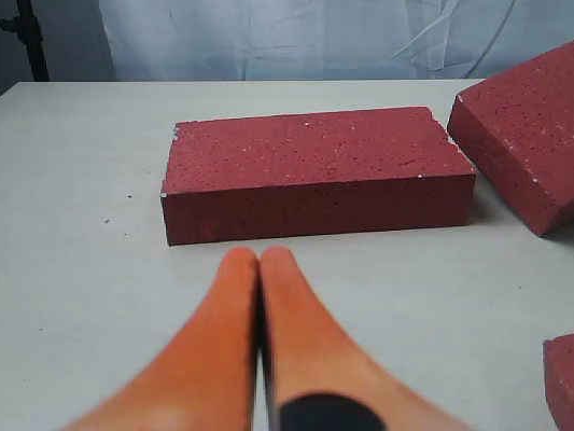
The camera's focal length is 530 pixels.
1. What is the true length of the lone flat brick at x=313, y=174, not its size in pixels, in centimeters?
approx. 23.4cm
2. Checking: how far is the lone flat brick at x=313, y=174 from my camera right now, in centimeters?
approx. 40.4cm
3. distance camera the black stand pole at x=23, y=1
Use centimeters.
approx. 73.3cm
